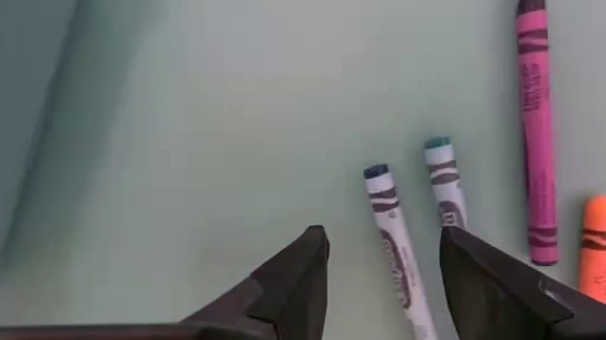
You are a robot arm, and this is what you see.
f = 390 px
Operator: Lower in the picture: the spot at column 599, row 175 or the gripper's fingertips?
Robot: The gripper's fingertips.
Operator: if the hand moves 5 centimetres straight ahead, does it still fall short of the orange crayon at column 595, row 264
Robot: no
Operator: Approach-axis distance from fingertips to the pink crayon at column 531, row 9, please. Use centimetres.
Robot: Approximately 3 centimetres.
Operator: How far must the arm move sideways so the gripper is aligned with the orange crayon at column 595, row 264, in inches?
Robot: 3 inches right.
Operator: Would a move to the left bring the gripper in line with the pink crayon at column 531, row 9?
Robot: no
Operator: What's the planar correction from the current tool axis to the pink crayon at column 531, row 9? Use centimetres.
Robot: 5 centimetres right, then 6 centimetres up.
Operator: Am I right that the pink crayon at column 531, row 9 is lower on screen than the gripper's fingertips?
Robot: No.
